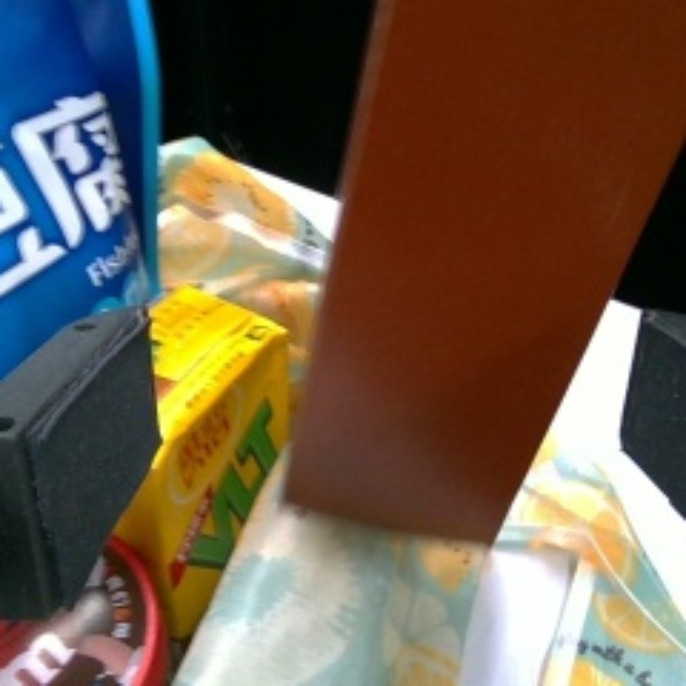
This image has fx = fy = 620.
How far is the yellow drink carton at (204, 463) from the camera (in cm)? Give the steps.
Real span ≈ 9.5 cm
Edges: (175, 638), (232, 303)
Apparent span = √((232 - 175)² + (638 - 303)²) = 340 px
Depth = focal length · real span / apparent span = 620 · 9.5 / 340 = 17.3 cm
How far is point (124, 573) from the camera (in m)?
0.15
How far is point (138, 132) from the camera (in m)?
0.19
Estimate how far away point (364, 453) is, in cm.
14.4
